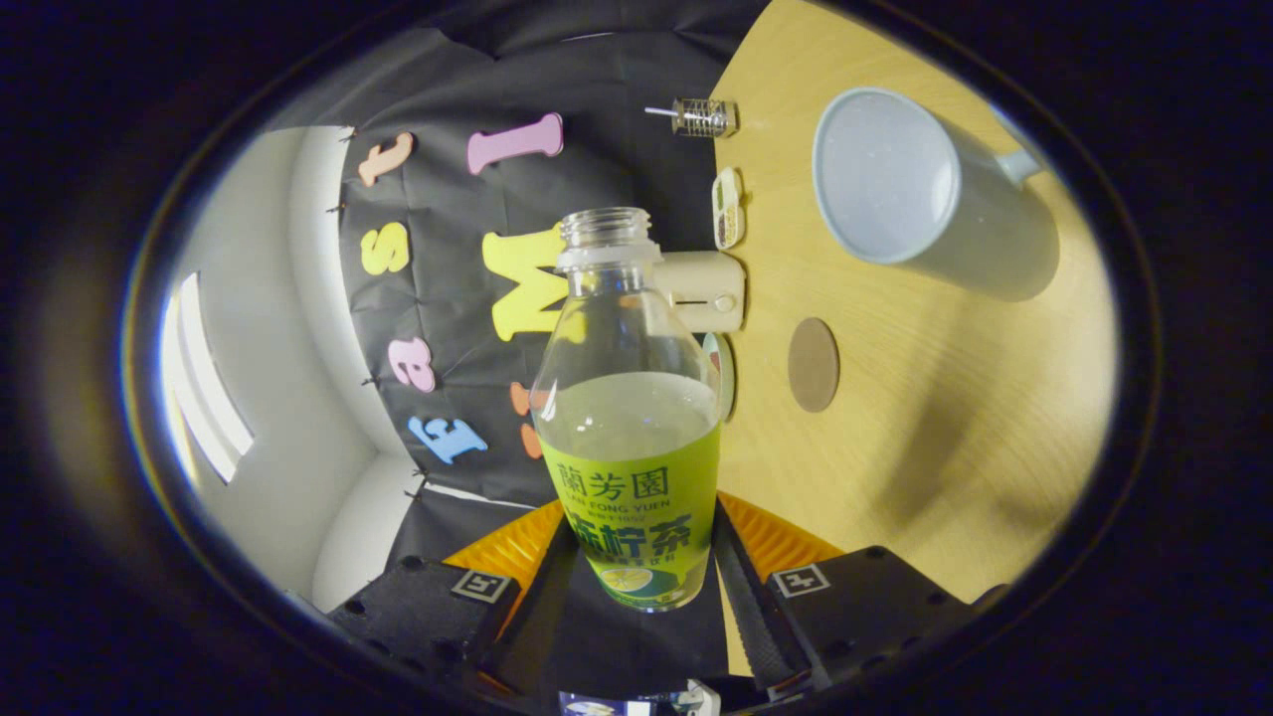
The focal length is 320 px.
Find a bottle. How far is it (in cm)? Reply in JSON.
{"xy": [625, 389], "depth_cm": 8.6}
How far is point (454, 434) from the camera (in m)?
1.116
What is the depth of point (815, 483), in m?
0.289
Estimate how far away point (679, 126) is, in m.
0.428
